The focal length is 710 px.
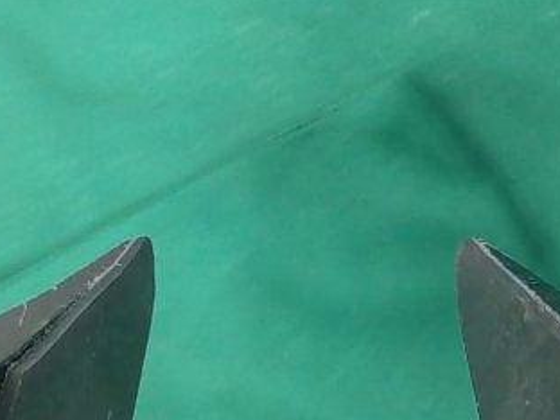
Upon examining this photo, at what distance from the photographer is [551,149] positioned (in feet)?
0.624

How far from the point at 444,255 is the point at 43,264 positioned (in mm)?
152

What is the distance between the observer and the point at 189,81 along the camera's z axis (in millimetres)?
233

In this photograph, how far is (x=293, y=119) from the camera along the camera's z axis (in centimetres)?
22.0

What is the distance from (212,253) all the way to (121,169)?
45 millimetres

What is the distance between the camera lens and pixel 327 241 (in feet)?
0.729

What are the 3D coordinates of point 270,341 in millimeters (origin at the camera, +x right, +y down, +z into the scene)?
(-3, 43, 237)

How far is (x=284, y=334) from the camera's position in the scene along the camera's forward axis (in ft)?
0.767

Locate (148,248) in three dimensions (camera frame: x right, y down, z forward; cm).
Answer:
(-2.7, 0.8, 14.6)

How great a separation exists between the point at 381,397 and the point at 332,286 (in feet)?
0.125

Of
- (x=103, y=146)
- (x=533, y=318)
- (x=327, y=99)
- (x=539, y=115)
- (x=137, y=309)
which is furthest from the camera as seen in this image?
(x=103, y=146)

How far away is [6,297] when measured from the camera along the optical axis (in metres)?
0.282

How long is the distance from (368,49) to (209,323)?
0.107 m

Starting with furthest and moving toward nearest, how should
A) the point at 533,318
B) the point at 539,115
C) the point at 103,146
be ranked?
the point at 103,146
the point at 539,115
the point at 533,318

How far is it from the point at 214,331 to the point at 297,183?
0.199ft

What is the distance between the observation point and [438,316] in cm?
21.1

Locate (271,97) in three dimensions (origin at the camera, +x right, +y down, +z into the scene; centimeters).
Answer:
(-0.2, -3.5, 22.2)

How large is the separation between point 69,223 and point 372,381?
0.124 m

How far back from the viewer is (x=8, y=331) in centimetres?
9.6

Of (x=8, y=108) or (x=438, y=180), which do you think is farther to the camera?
(x=8, y=108)

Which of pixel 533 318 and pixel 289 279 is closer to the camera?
pixel 533 318

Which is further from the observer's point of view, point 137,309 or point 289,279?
point 289,279

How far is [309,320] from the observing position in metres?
0.229
